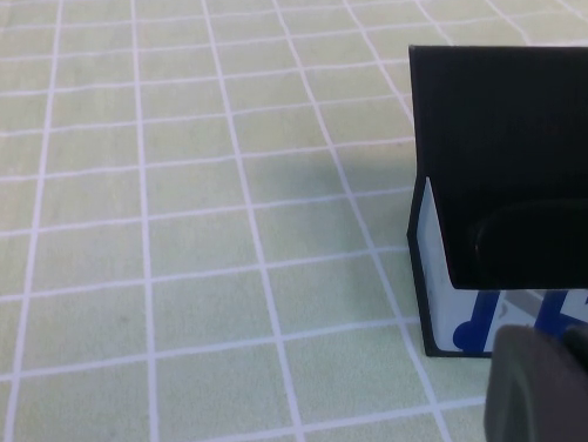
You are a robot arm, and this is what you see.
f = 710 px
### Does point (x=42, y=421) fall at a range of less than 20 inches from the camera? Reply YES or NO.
YES

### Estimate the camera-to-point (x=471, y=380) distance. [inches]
10.9 inches

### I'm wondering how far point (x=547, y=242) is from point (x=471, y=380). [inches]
2.8 inches

